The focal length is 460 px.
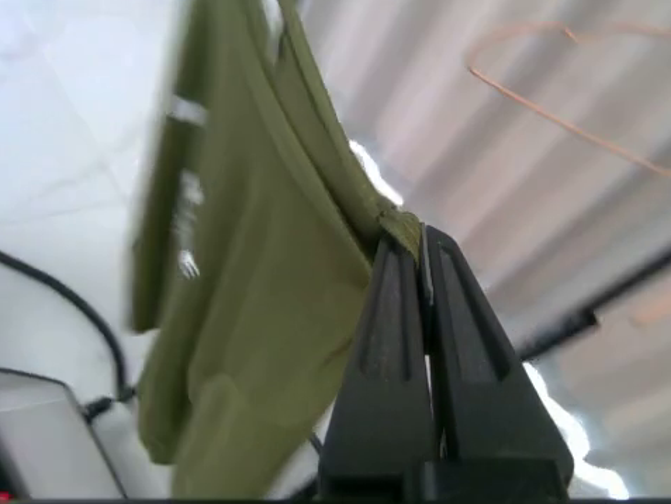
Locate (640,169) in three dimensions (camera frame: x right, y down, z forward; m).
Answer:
(0.751, -0.203, 1.035)

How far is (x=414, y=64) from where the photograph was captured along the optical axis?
4.839 feet

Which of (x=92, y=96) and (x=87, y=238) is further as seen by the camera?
(x=92, y=96)

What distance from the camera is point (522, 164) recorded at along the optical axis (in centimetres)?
126.9

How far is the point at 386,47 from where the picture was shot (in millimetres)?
1503

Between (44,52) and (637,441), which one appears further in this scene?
(44,52)

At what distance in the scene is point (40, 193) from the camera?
1.187m

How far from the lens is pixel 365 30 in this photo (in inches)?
61.33

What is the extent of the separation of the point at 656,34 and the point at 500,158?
0.489 metres

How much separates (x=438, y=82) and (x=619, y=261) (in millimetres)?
766

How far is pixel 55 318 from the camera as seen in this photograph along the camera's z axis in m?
1.041

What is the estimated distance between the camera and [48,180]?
1217mm

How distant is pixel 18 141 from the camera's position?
4.097 ft

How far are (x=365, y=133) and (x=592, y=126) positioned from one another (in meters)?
0.841

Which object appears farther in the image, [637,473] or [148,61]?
[148,61]

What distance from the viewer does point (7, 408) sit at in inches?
27.53

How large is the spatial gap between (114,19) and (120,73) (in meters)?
0.291

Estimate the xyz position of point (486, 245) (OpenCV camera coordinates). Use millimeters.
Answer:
(497, -21, 1440)

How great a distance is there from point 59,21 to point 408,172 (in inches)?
49.33

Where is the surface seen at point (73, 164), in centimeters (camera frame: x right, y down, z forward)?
(-69.7, -23.6, 127.4)

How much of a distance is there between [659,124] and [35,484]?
1.366m
